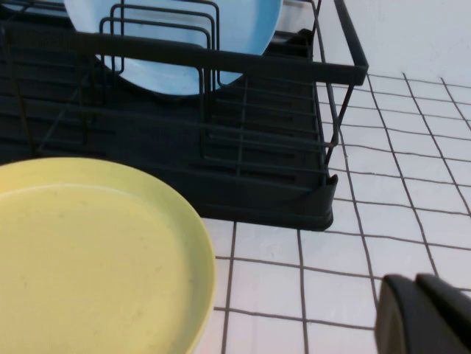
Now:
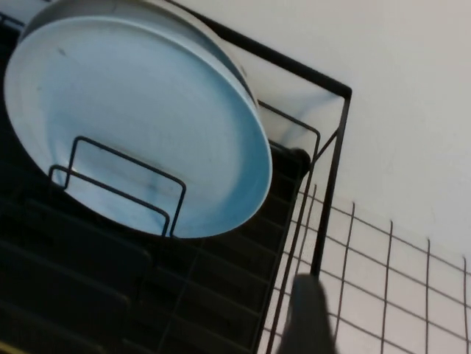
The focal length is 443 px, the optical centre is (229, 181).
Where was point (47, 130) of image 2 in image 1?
[93, 19]
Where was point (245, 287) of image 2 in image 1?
[295, 119]
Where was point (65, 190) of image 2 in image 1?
[121, 75]
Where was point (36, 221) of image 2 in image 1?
[104, 105]
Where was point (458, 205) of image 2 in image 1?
[453, 27]
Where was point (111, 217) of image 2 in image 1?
[164, 90]
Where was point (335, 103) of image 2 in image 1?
out of view
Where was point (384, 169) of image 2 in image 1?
[378, 17]
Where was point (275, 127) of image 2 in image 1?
hidden
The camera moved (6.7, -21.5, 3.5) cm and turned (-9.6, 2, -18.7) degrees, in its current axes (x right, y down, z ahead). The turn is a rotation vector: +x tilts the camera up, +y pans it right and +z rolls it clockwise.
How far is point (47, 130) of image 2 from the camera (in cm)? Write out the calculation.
Match in image 1: (93, 19)
Lens distortion: small
With the camera's turn undone = (93, 19) rotated by (9.6, -2, 18.7) degrees = (141, -115)
Parallax in y = -115 - 130 = -245 px
Pixels from centre = -115 - 181 = -296 px
Depth = (focal length * move down - pixels from centre * move ahead) / parallax = (443 * (-21.5) - (-296) * 3.5) / (-245) = (-9524.5 - (-1036)) / (-245) = -8488.5 / (-245) = 34.6 cm
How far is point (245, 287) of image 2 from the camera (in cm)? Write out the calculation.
Match in image 1: (295, 119)
Lens distortion: small
With the camera's turn undone = (295, 119) rotated by (9.6, -2, 18.7) degrees = (311, 66)
Parallax in y = 66 - 287 = -221 px
Pixels from centre = 66 - 181 = -115 px
Depth = (focal length * move down - pixels from centre * move ahead) / parallax = (443 * (-21.5) - (-115) * 3.5) / (-221) = (-9524.5 - (-402.5)) / (-221) = -9122 / (-221) = 41.3 cm
